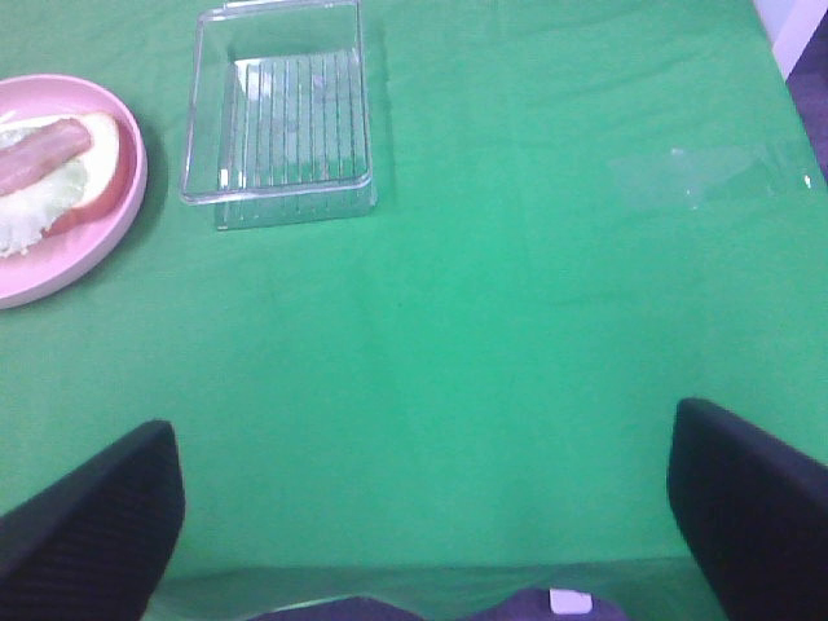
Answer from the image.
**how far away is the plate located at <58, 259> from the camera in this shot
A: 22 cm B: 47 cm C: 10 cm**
B

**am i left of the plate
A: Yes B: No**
B

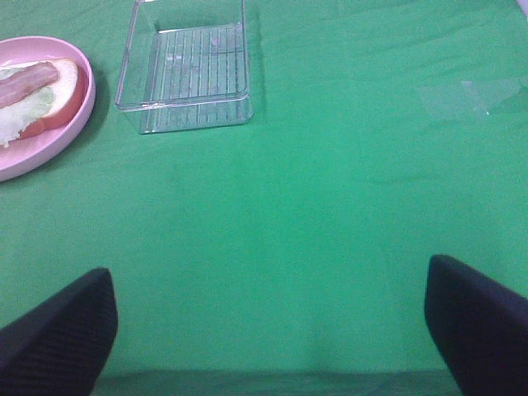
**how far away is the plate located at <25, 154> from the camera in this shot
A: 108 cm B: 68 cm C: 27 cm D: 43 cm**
D

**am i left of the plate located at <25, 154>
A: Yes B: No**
B

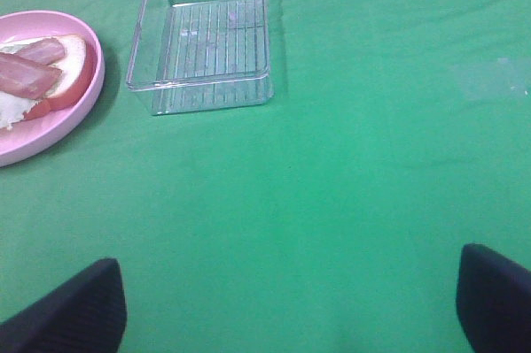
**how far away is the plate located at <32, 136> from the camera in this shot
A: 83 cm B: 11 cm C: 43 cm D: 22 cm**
C

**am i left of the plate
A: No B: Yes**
A

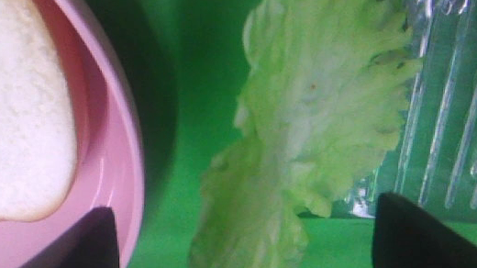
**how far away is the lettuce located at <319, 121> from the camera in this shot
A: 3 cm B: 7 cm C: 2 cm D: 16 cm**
D

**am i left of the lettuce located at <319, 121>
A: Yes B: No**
A

